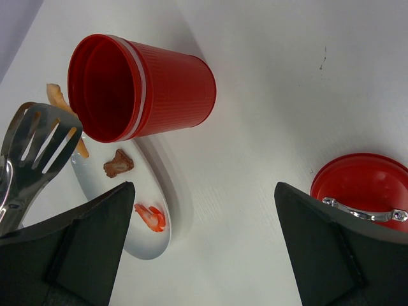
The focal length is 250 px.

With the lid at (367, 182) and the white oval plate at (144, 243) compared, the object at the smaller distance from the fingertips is the lid.
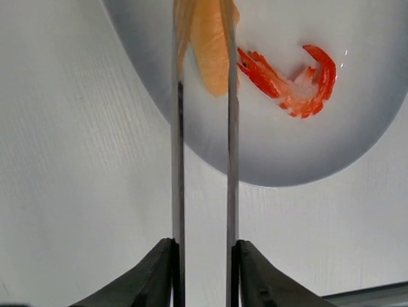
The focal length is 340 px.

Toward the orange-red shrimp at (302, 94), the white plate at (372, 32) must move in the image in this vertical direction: down.
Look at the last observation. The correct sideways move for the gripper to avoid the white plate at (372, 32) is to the left.
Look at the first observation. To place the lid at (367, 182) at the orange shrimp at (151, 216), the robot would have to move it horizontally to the left in the image.
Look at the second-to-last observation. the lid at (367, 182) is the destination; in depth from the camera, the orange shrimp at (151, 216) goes closer
